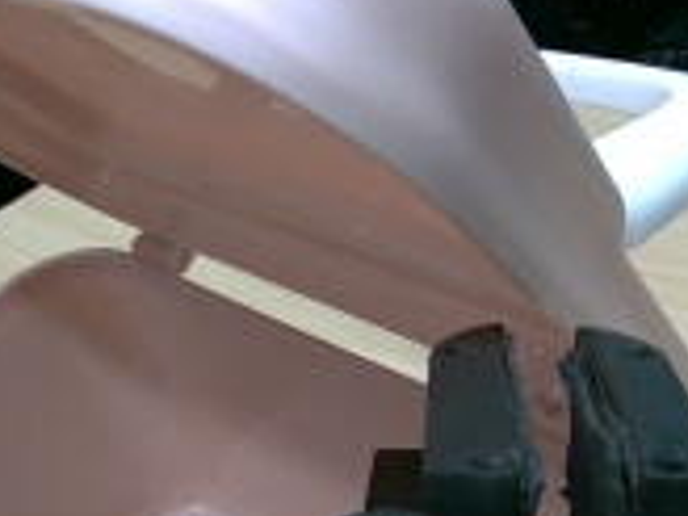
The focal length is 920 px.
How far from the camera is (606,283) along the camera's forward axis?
116 millimetres

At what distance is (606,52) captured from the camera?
1854 mm

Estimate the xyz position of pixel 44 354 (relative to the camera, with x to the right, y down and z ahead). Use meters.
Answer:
(-0.097, 0.032, 0.312)

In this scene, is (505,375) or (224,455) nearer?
(505,375)

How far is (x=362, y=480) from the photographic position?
0.283 meters

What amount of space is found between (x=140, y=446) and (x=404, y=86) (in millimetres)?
297

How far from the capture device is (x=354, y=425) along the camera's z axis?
0.263 metres

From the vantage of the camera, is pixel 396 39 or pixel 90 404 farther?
pixel 90 404

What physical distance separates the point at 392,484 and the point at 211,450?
27.4 centimetres

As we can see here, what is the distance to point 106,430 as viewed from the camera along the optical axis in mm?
339

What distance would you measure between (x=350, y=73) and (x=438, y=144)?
1.1 centimetres

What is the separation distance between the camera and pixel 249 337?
275 mm

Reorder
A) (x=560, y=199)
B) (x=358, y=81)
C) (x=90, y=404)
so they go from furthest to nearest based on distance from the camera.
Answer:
(x=90, y=404)
(x=560, y=199)
(x=358, y=81)

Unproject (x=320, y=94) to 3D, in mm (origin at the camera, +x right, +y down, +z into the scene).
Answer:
(-2, -13, 75)

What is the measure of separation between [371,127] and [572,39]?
6.085 feet

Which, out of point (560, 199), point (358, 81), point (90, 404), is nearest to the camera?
point (358, 81)

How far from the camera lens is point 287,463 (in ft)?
1.019

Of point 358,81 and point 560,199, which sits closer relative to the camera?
point 358,81

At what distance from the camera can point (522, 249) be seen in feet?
0.306

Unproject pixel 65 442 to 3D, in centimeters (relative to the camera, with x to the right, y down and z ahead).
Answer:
(-9.6, 6.5, 32.8)

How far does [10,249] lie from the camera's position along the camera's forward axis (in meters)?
0.567
